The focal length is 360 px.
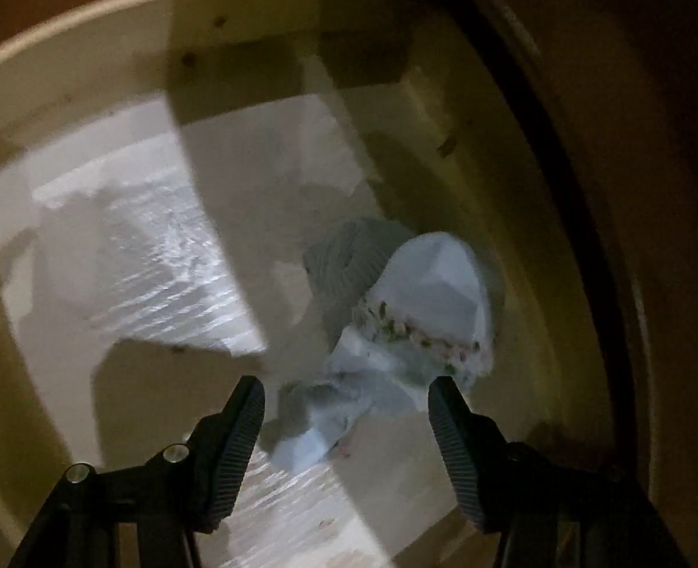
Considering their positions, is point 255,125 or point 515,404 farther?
point 515,404

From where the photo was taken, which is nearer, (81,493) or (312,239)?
(81,493)

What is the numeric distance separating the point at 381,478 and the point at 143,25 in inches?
10.58

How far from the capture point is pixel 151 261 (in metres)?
0.15

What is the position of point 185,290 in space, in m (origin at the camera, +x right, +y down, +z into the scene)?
(-0.077, 0.003, 0.154)

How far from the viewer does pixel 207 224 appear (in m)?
0.16

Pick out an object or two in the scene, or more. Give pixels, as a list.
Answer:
- crumpled pale blue underwear [424,316]

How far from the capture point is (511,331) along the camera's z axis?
0.754ft

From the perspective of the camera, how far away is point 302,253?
18.0cm

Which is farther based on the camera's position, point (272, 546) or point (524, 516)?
point (272, 546)

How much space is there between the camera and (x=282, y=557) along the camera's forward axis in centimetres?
15.0

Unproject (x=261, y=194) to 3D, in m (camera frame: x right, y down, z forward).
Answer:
(-0.045, -0.046, 0.175)

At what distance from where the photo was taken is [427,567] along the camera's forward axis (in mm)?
171

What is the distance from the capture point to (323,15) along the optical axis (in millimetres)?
173

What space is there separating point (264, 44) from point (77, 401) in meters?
0.22

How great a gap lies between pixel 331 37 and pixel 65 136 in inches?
6.93

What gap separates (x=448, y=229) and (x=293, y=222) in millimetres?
101

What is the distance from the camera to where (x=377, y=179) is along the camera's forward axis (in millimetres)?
204
